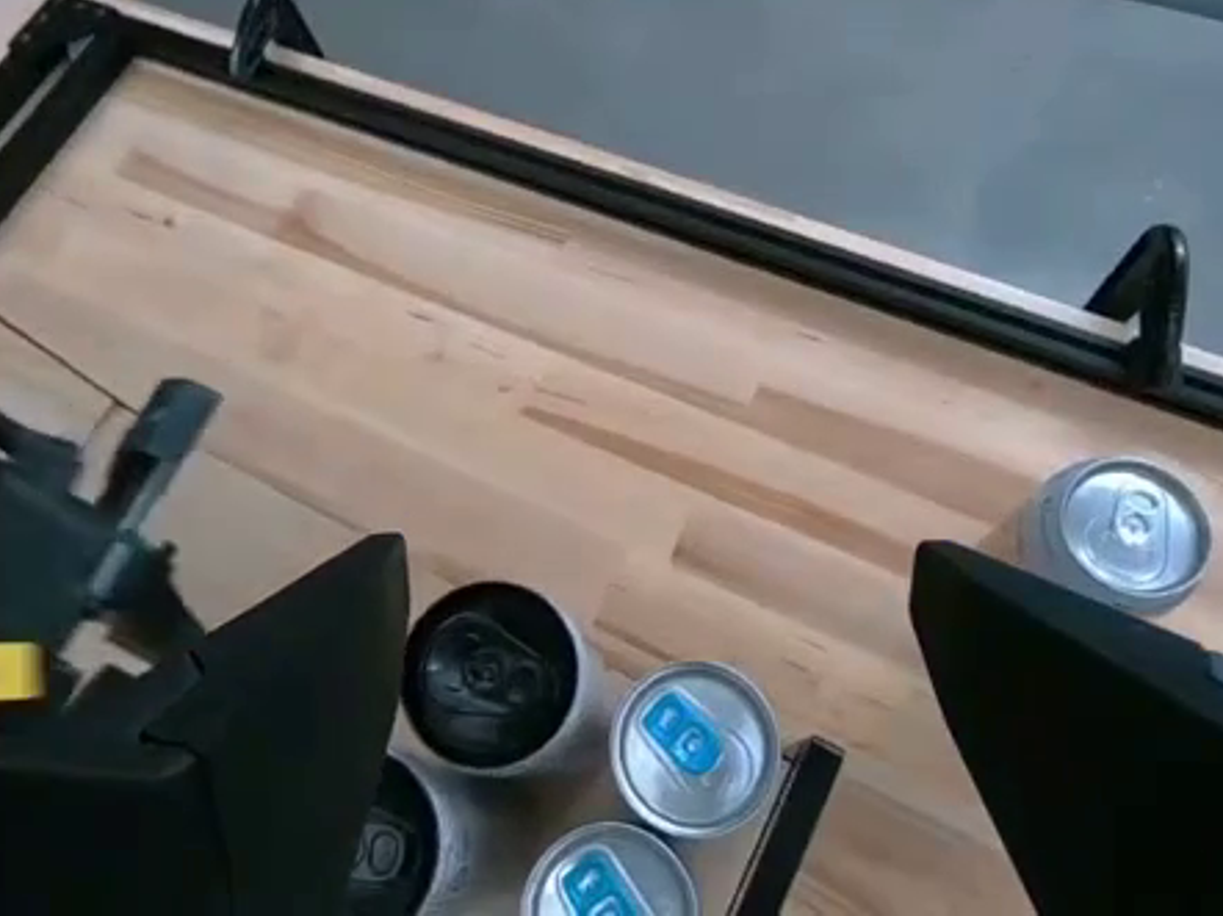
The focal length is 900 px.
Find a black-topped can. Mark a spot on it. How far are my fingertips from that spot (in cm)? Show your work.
Where the fingertips would meet: pixel (684, 570), depth ≈ 10.9 cm
Black-topped can: pixel (504, 682), depth ≈ 26.6 cm
Forward = object depth - fingertip depth = 26.6 - 10.9 = 15.7 cm
Right of the fingertips ≈ -3.8 cm
Down from the fingertips ≈ 6.0 cm
Total distance = sqrt(forward^2 + right^2 + down^2) = sqrt(15.7^2 + (-3.8)^2 + 6.0^2) = 17.2 cm
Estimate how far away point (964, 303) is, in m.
0.502
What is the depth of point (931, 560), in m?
0.102
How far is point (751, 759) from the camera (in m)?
0.268
